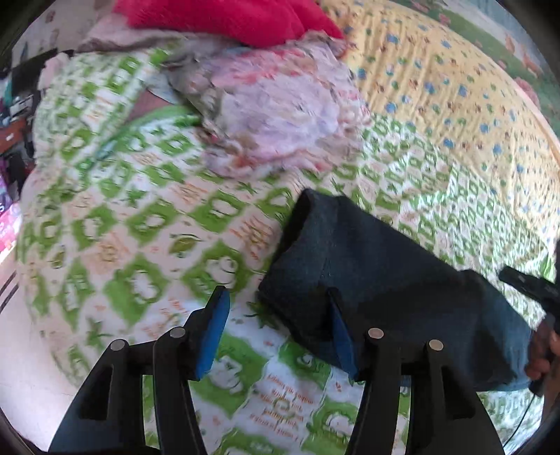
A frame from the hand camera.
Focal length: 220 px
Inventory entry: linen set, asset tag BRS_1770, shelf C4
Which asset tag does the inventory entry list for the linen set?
BRS_1770
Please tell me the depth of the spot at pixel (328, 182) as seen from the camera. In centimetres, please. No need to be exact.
The spot at pixel (328, 182) sits about 28 centimeters away.
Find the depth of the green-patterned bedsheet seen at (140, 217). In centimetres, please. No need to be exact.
Around 17 centimeters.
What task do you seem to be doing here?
Handling or folding laundry on a bed
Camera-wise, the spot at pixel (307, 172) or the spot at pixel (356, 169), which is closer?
It looks like the spot at pixel (307, 172) is nearer.
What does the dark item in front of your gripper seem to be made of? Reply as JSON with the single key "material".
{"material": "fabric"}
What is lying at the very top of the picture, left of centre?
It is a bright red or pink piece of soft fabric, bunched up.
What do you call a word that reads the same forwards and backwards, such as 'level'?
A word that reads the same in both directions is called a palindrome.
